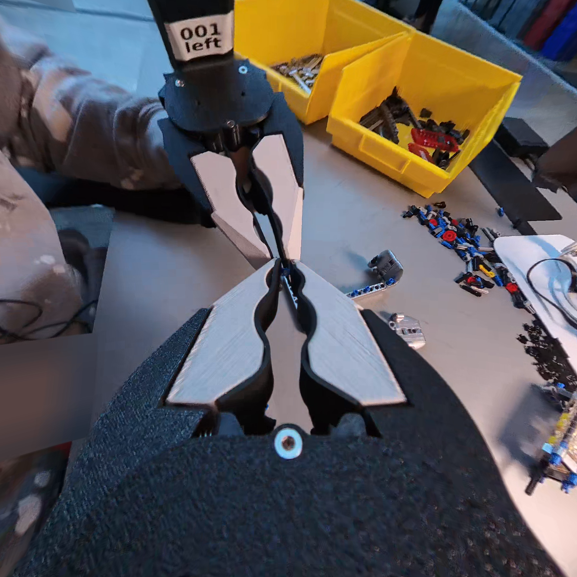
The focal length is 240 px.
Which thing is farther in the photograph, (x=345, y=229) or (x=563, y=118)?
(x=563, y=118)

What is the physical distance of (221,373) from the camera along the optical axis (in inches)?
2.80

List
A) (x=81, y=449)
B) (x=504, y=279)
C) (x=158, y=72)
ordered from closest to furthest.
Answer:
(x=81, y=449)
(x=504, y=279)
(x=158, y=72)

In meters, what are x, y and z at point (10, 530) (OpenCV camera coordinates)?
(-0.183, 0.159, 0.159)

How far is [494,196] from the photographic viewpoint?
1.376 feet

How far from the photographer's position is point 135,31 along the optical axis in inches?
76.72

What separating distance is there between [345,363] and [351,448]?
0.026 meters

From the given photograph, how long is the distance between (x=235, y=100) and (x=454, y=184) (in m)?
0.415

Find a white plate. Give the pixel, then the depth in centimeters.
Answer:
(531, 259), 35.1 centimeters

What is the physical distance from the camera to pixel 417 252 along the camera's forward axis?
33.0cm

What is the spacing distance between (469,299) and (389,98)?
0.466 metres

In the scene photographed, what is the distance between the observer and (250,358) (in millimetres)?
76

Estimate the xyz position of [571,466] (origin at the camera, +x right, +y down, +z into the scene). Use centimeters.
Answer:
(23.0, 14.5, 19.7)

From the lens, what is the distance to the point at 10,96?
0.229m

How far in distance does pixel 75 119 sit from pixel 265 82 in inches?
8.29

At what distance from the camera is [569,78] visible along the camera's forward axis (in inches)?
116.79

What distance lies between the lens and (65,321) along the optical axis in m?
0.217

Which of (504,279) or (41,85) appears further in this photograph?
(504,279)

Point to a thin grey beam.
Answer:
(290,290)
